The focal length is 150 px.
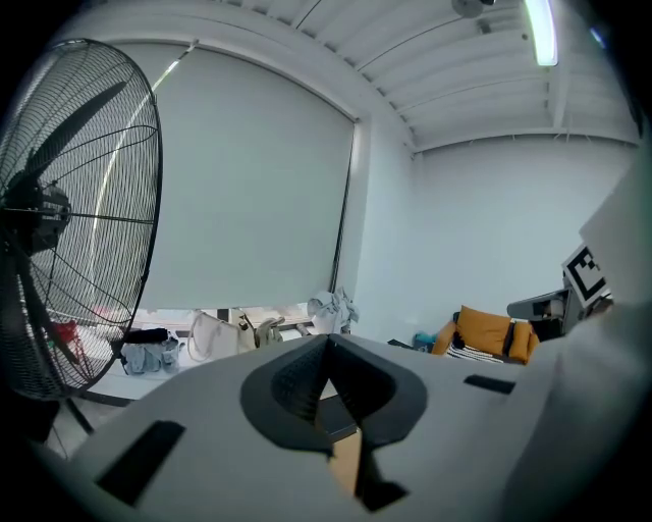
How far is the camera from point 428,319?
1.55 meters

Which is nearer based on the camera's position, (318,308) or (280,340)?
(280,340)

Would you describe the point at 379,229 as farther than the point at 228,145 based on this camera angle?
Yes

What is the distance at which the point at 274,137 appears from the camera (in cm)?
89.0

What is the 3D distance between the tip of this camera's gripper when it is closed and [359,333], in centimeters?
137.4

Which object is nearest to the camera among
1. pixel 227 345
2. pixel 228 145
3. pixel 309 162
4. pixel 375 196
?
pixel 227 345

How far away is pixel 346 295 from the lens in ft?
4.17

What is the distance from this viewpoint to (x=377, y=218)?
4.246ft

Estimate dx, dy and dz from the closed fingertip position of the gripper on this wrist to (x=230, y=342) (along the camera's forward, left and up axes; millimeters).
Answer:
(556, 493, -358)

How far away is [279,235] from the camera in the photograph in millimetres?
1038

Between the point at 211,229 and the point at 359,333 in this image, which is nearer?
the point at 211,229

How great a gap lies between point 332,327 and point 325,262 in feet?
1.80

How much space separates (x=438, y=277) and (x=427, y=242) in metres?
0.44

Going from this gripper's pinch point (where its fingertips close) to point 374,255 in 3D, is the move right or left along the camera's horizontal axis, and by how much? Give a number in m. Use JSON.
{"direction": "right", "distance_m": 0.420}

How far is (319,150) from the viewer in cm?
112.6

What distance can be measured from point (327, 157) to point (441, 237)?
149.8 cm

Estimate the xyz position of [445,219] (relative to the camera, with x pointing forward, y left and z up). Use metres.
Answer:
(1.491, -1.391, 0.489)

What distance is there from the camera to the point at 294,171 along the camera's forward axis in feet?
3.39

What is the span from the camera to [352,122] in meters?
1.31

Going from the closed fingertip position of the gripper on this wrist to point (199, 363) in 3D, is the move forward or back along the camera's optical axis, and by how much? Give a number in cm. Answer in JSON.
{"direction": "forward", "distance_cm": 47.9}

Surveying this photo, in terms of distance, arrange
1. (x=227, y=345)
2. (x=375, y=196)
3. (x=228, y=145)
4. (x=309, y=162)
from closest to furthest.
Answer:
(x=227, y=345) < (x=228, y=145) < (x=309, y=162) < (x=375, y=196)

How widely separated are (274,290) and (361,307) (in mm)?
730

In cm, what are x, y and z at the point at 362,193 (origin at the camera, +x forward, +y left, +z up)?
(123.8, -31.3, 58.9)

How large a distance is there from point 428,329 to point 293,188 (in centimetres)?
202.4

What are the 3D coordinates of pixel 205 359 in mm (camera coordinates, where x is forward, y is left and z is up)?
(621, 647, -526)

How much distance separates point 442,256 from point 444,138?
148.6cm

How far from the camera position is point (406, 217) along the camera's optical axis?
1653 mm
